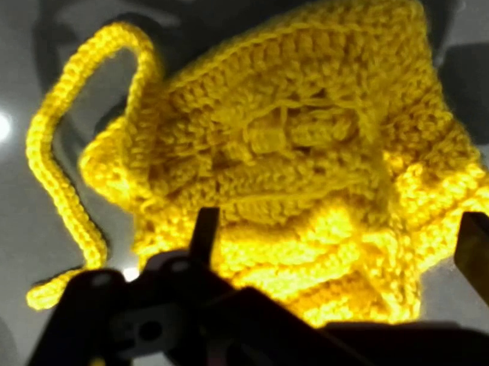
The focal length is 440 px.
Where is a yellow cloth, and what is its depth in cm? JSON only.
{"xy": [300, 133], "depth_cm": 18.3}
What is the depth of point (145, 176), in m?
0.194
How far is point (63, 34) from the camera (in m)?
0.221
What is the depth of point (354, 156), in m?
0.180
